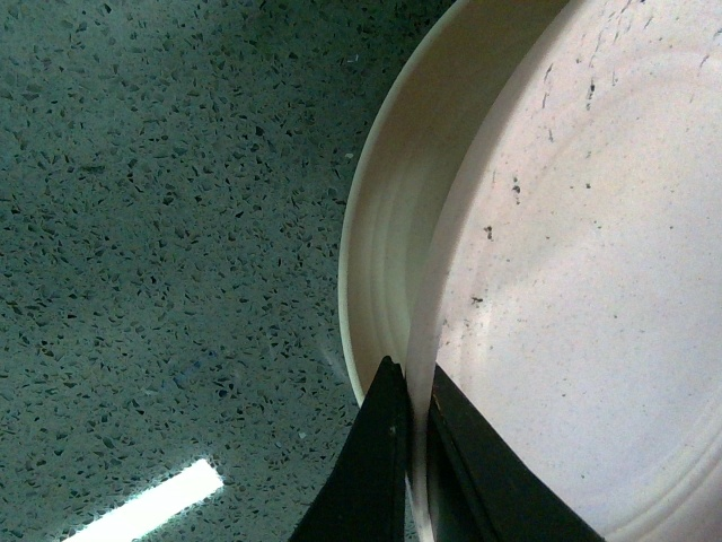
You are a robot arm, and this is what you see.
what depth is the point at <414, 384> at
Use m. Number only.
0.085
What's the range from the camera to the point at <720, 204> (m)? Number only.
0.138
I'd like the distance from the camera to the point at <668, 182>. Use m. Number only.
0.129
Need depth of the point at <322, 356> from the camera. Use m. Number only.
0.163
